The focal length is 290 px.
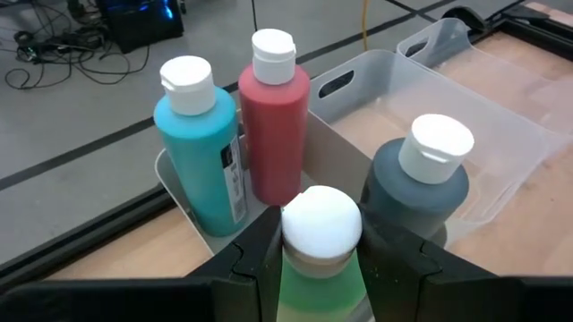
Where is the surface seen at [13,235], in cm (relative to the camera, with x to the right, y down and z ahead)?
(-111.4, 29.1, 116.5)

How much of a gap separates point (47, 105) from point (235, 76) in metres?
1.097

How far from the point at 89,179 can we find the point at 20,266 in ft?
4.288

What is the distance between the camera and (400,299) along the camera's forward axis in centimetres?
6.8

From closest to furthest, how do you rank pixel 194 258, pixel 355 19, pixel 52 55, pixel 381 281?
pixel 381 281 → pixel 194 258 → pixel 52 55 → pixel 355 19

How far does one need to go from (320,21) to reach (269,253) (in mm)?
2592

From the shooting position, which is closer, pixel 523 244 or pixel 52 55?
pixel 523 244

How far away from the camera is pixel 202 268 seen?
62 mm

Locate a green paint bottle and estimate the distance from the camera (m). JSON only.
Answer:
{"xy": [320, 269], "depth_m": 0.092}

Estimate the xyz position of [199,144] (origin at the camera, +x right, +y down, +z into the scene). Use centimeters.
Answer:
(-5.3, -1.2, 17.2)

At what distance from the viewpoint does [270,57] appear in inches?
6.82

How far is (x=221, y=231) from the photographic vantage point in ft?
0.864

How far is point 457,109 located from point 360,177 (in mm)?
151

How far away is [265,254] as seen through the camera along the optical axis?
0.068 metres

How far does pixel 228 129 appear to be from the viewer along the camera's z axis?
7.07 inches

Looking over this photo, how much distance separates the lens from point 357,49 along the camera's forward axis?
209.9 cm

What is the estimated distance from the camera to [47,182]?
132.8cm

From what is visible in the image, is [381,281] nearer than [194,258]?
Yes
